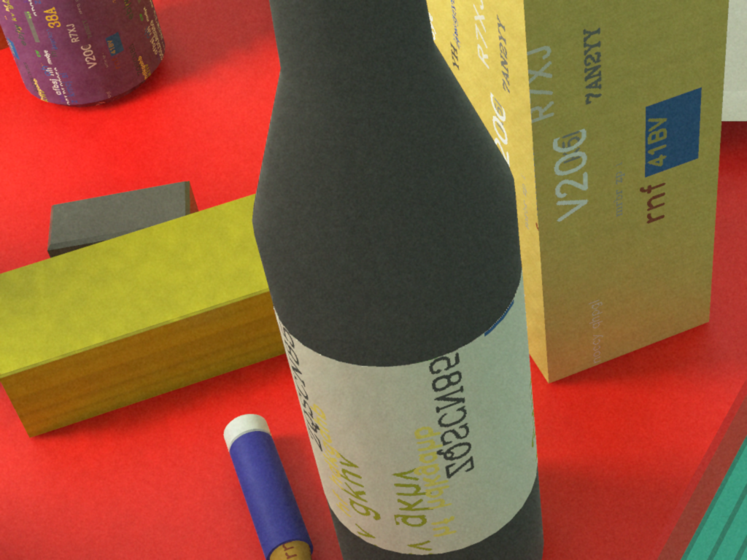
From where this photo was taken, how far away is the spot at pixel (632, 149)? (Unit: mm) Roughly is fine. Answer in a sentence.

It's 376 mm away.

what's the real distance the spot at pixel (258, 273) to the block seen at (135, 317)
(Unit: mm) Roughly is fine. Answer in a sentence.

They're about 43 mm apart.

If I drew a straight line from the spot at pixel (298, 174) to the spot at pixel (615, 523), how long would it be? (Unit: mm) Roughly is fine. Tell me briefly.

Roughly 175 mm in a straight line.

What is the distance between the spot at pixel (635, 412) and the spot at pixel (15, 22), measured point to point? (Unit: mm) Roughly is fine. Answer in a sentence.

That's roughly 303 mm.

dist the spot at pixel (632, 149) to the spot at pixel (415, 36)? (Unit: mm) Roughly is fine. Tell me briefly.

About 136 mm apart.

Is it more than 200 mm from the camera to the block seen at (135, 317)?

yep

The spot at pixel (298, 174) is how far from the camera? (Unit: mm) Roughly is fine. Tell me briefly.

272 mm.

